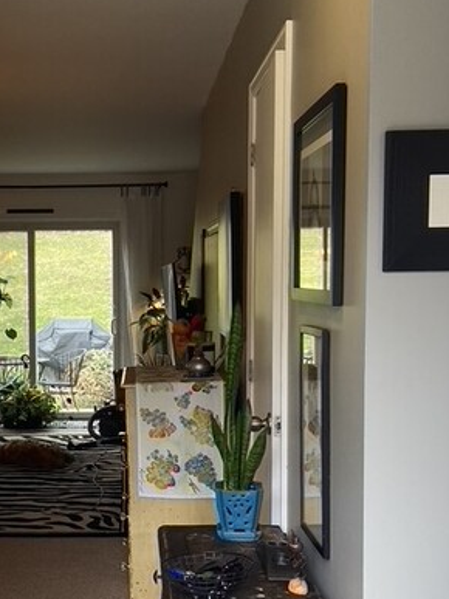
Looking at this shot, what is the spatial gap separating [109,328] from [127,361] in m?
0.38

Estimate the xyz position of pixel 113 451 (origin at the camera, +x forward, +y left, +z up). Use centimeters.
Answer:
(820, 95, -130)

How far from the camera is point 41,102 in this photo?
554 centimetres

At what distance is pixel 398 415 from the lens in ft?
6.01

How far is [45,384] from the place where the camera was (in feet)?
31.1

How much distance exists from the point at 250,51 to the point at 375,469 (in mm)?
2207

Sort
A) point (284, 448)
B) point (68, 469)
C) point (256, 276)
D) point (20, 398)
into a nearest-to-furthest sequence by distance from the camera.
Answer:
point (284, 448)
point (256, 276)
point (68, 469)
point (20, 398)

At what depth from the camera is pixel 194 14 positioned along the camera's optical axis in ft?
12.7

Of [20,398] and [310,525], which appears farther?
[20,398]

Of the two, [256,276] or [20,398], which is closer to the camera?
[256,276]

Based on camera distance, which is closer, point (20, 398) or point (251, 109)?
point (251, 109)

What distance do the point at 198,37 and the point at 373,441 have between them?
2.78 m

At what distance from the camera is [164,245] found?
9.18 m

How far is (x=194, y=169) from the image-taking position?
29.7 feet

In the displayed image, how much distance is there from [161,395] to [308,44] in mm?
1635

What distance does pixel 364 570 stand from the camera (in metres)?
1.83

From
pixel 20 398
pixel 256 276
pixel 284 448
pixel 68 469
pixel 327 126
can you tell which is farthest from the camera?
pixel 20 398

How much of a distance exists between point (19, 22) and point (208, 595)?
261 cm

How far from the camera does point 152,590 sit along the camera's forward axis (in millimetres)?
3773

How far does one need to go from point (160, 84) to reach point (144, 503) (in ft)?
7.93

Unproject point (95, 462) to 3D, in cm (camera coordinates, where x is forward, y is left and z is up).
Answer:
(767, 104, -131)

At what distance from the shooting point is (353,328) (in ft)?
6.36

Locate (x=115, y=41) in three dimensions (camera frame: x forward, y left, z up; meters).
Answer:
(4.22, 0.47, 1.10)
